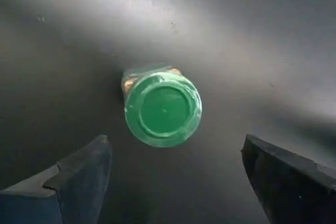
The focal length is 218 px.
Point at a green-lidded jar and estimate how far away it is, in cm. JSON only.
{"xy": [161, 110], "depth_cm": 12.2}
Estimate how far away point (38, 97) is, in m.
0.217
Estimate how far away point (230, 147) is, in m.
0.258
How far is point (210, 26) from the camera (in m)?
0.221
